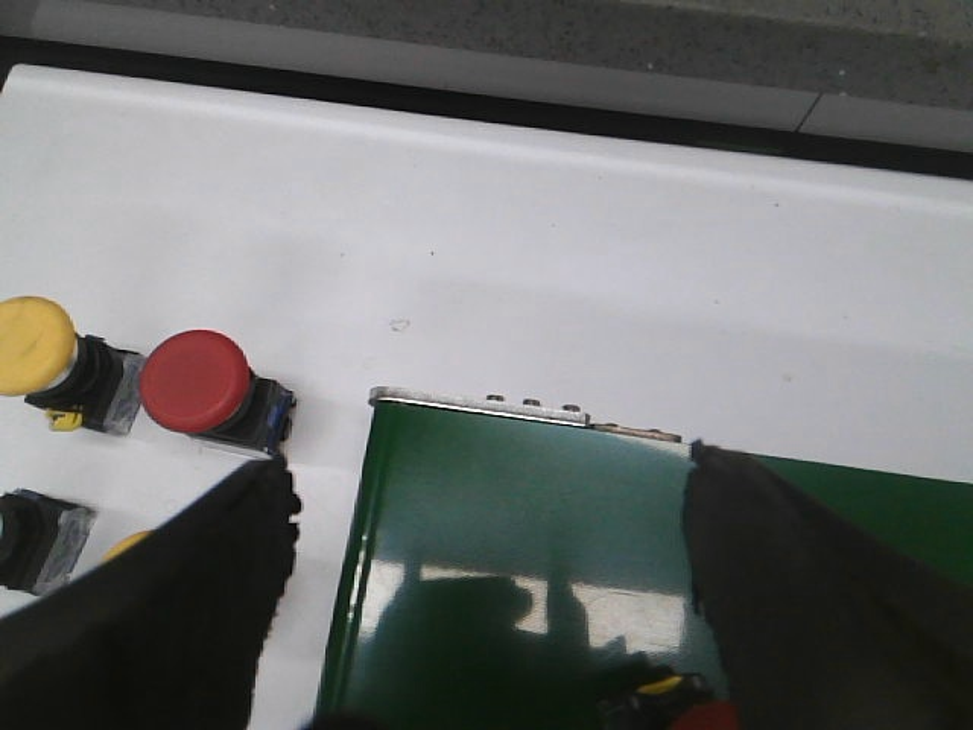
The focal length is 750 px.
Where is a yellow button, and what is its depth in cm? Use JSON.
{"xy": [34, 342], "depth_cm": 26.9}
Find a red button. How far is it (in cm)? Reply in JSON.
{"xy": [195, 382], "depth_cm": 26.4}
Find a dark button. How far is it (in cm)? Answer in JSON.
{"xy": [23, 533], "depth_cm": 27.9}
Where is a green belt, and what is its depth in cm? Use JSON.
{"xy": [517, 519], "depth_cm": 25.8}
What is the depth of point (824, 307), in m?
0.356
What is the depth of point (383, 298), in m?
0.356
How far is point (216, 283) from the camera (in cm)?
35.7
